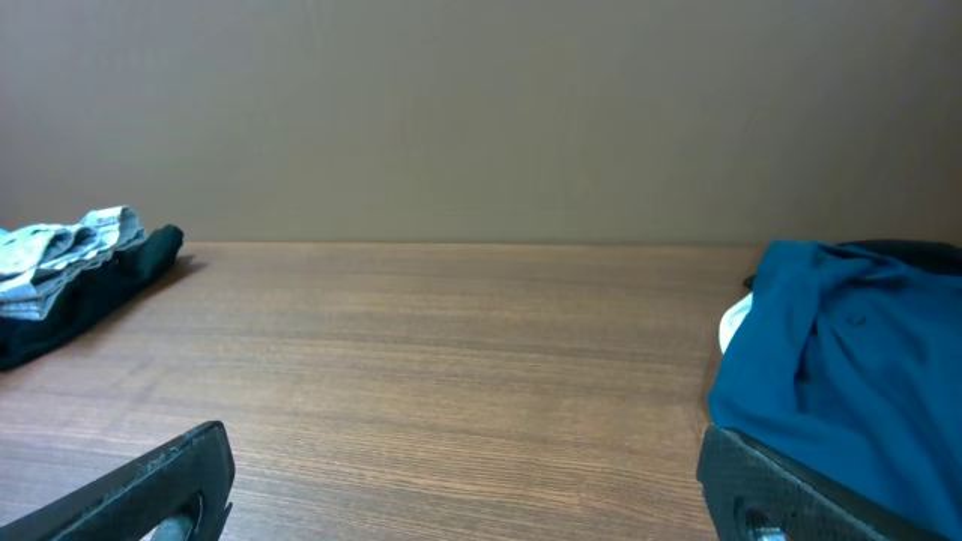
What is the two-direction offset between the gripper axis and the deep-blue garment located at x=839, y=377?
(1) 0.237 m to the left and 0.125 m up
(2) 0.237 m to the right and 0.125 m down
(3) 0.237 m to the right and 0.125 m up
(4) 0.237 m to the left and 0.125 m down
2
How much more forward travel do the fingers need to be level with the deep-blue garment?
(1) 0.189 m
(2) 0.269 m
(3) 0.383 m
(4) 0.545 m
1
